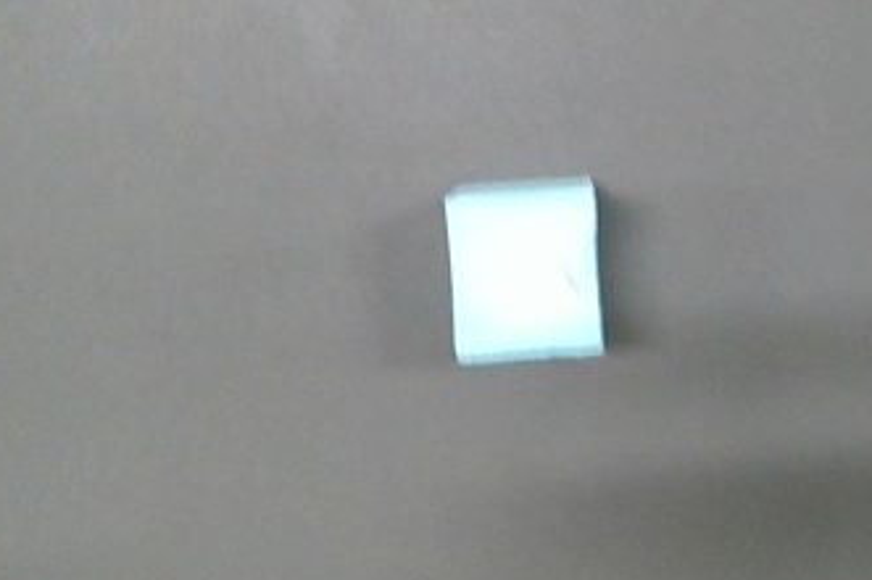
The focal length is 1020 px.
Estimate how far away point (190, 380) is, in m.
0.451
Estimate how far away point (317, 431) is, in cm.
45.4
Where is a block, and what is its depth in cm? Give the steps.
Pixel: (522, 270)
Edges: (520, 183), (531, 359)
Apparent size = √((531 - 520)² + (359 - 183)²) = 176 px
Actual size ≈ 7.1 cm
Depth = focal length · actual size / apparent size = 1020 · 7.1 / 176 = 41.1 cm
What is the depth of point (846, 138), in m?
0.426
